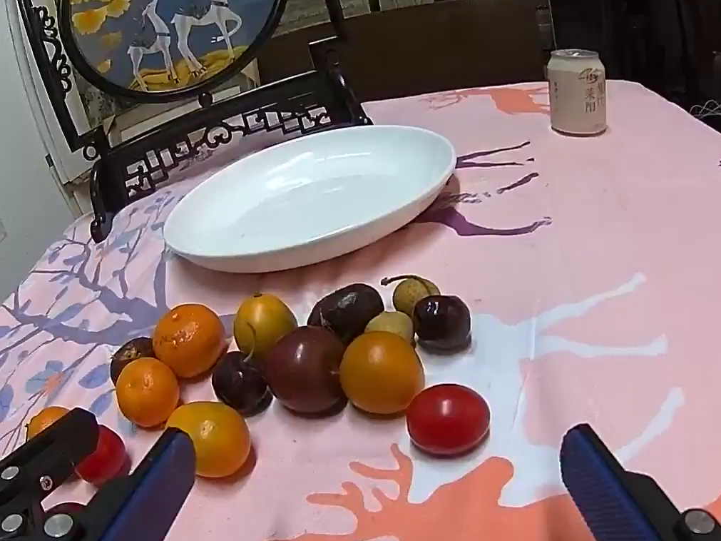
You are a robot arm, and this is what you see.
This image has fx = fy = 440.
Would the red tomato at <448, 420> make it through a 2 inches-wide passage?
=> yes
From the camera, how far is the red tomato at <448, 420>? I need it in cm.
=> Looks like 16.3 centimetres.
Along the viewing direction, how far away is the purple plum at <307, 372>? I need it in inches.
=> I'd estimate 7.5 inches.
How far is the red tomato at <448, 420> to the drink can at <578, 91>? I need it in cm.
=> Roughly 38.6 centimetres.
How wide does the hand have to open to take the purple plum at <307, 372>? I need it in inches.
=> Close to 1.4 inches.
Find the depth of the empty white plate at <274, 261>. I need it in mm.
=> Somewhere near 270 millimetres.
